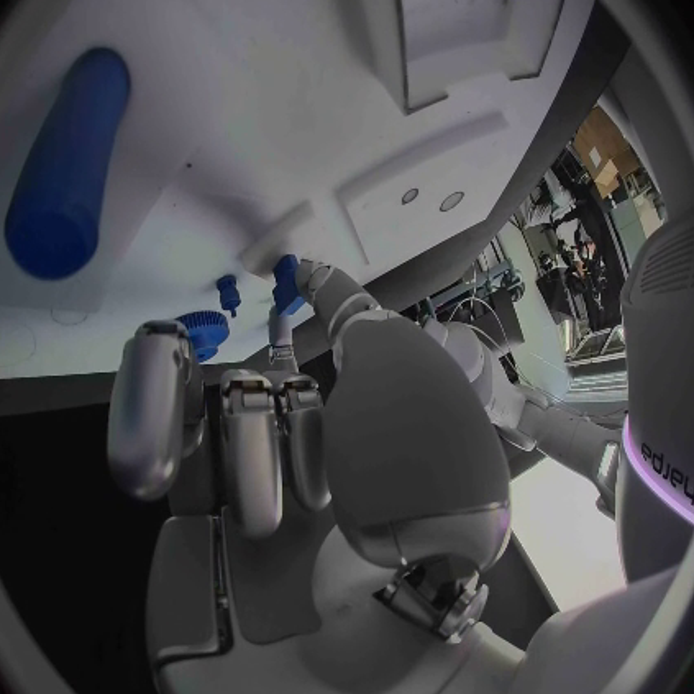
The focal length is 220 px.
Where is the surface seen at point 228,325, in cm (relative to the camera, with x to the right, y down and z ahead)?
(-11.4, -1.7, 19.4)

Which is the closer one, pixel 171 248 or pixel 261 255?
pixel 171 248

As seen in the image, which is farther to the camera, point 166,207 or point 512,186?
point 512,186

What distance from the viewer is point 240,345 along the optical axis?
25.9cm

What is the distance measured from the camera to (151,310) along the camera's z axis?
108mm

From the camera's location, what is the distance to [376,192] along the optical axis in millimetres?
112

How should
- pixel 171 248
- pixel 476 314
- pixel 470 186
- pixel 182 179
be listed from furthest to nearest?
pixel 476 314 > pixel 470 186 > pixel 171 248 > pixel 182 179

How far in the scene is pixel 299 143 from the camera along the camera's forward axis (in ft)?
0.241

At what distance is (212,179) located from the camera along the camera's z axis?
0.219 feet

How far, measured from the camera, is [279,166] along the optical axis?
0.261 ft

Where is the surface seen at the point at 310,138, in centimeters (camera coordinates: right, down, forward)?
(-1.4, -6.8, 7.4)

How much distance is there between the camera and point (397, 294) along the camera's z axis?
0.428 meters

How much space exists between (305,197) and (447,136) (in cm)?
8.5

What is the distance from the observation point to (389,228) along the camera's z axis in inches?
6.20

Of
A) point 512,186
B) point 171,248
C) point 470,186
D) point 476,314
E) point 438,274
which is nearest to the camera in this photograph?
point 171,248

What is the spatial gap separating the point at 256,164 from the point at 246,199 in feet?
0.055

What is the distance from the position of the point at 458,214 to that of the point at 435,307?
1.251 m

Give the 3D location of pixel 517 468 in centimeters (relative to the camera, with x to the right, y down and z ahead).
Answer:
(193.0, 107.8, 191.0)

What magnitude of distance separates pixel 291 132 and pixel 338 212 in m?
0.062

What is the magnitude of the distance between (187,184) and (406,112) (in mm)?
82

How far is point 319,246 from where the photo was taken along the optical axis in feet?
0.455

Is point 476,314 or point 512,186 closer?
point 512,186

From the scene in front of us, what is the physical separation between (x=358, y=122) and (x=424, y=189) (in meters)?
0.068
